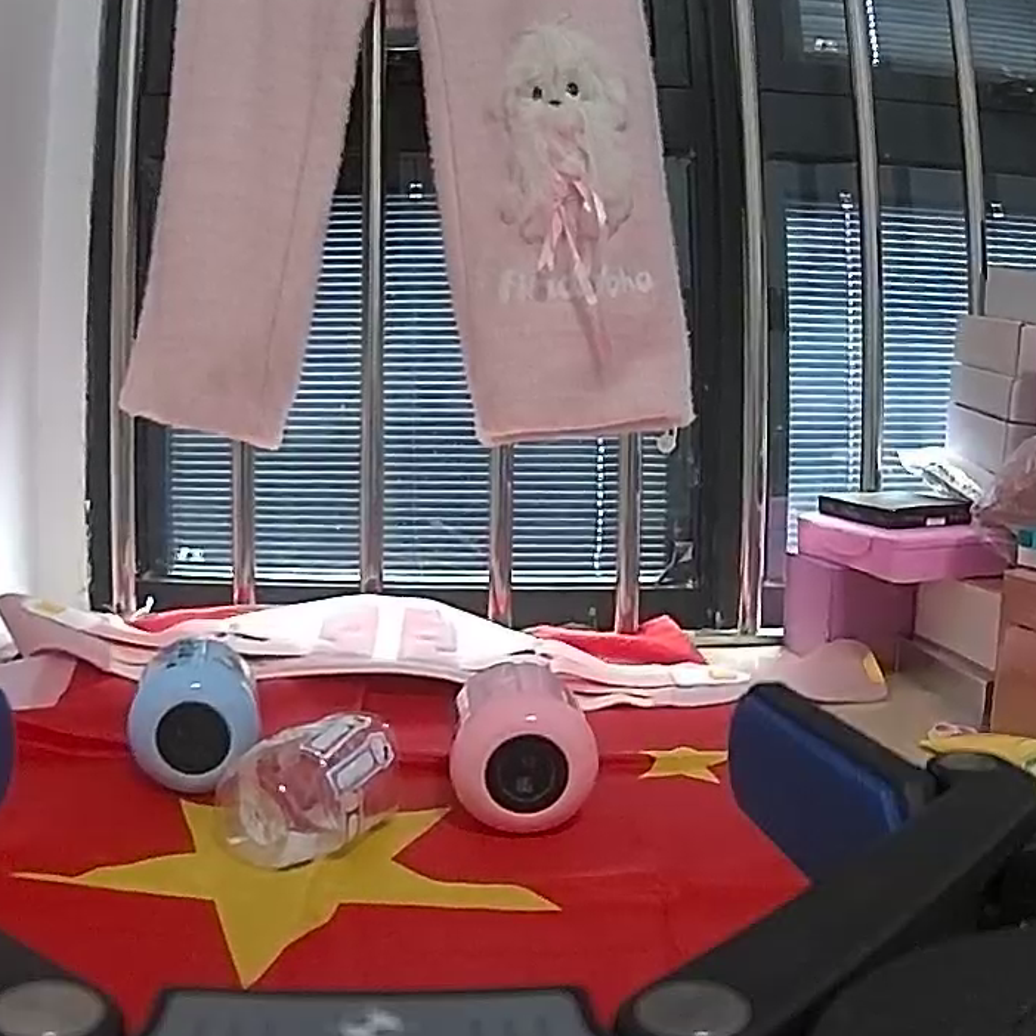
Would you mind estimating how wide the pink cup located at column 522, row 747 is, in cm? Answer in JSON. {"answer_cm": 7.7}
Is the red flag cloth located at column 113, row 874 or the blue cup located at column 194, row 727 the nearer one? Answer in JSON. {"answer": "red flag cloth"}
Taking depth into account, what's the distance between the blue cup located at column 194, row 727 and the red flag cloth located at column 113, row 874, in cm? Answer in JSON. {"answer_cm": 13.6}
